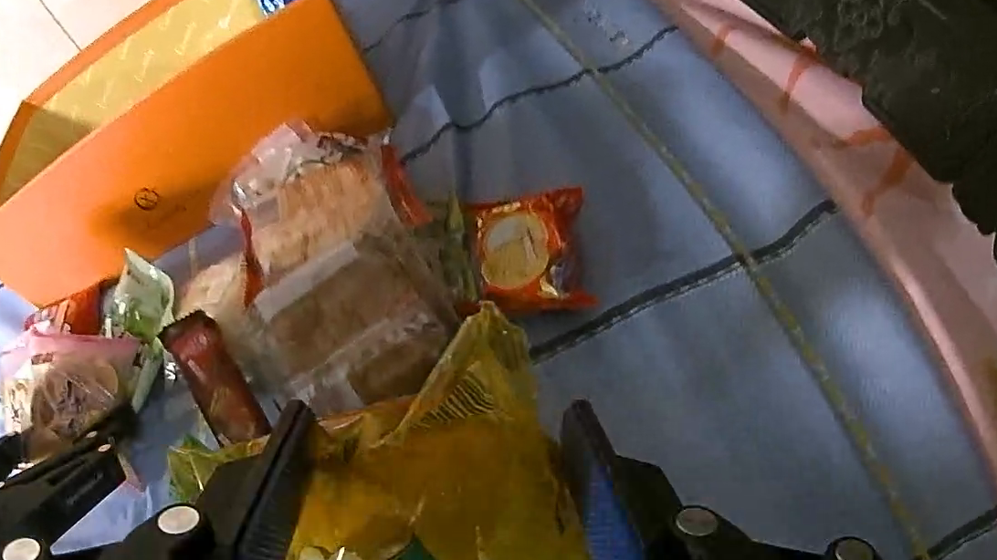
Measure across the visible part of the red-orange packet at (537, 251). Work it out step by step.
True size ≈ 4.7 cm
Endpoints: (474, 260), (576, 247)
Size in pixels = sqrt((576 - 474)^2 + (260 - 247)^2) = 103 px
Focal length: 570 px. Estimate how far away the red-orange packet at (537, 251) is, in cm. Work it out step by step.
Distance from the camera = focal length * true size / size in pixels = 570 * 4.7 / 103 = 26.0 cm
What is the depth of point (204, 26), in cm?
46.1
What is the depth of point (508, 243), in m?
0.260
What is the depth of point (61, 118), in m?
0.464
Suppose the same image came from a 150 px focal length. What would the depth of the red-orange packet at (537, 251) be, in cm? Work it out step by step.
Distance from the camera = focal length * true size / size in pixels = 150 * 4.7 / 103 = 6.8 cm
